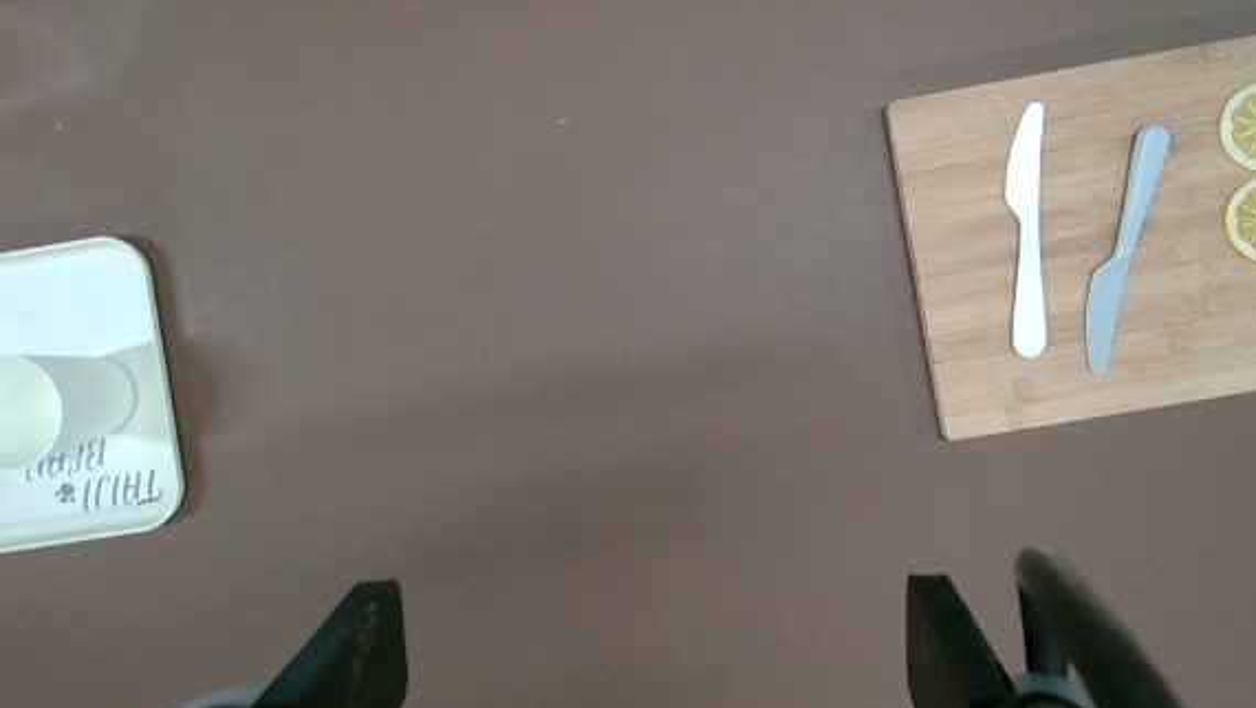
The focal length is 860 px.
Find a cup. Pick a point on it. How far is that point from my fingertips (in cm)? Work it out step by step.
Where the fingertips would meet: at (654, 589), depth ≈ 16.4 cm
Cup: at (60, 402), depth ≈ 59.1 cm
Ahead = object depth − fingertip depth = 59.1 − 16.4 = 42.7 cm
Right of the fingertips ≈ -44.4 cm
Down from the fingertips ≈ 2.7 cm
Straight-line distance = √(ahead² + right² + down²) = √(42.7² + (-44.4)² + 2.7²) = 61.7 cm
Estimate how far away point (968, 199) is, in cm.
58.7
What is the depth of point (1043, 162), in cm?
58.3
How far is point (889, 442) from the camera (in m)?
0.60
